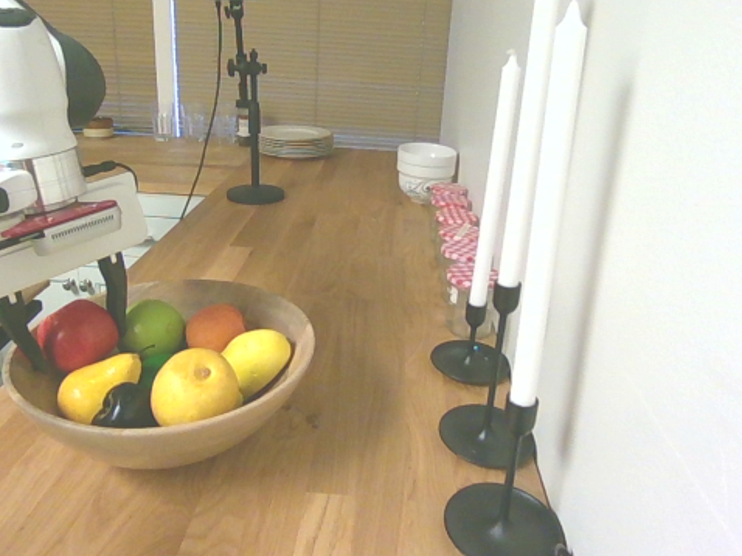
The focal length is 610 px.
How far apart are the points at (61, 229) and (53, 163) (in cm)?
7.6
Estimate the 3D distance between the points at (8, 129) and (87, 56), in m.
0.157
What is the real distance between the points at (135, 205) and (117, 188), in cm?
2.9
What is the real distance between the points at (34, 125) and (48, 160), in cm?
3.4
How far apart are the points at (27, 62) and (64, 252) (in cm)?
18.6
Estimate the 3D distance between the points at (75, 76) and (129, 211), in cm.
15.3
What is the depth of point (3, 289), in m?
0.567
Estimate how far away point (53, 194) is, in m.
0.564
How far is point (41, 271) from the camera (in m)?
0.590
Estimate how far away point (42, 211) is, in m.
0.573
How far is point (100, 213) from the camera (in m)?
0.633
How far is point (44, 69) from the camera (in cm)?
54.2
